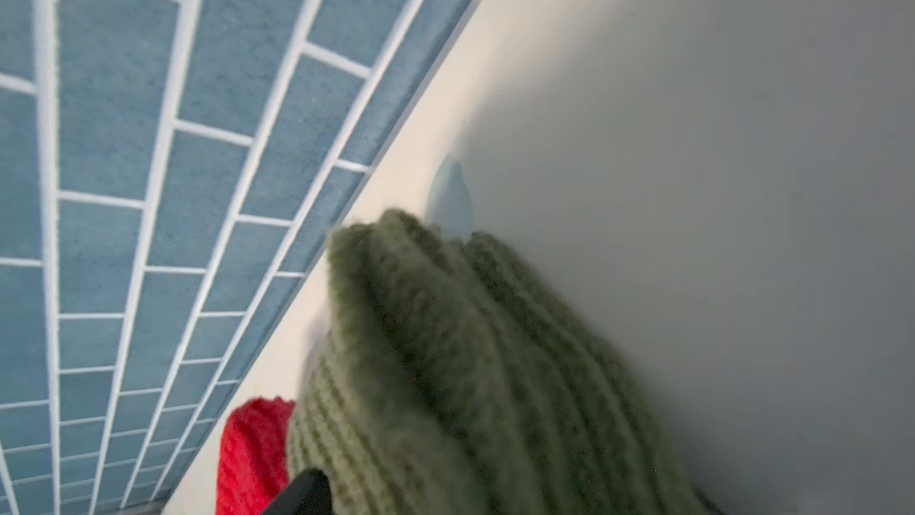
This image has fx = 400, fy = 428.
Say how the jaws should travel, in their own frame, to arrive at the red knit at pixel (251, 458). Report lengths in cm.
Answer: left by 9.9 cm; down by 7.1 cm; forward by 5.9 cm
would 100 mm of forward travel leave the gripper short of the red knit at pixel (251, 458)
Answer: no
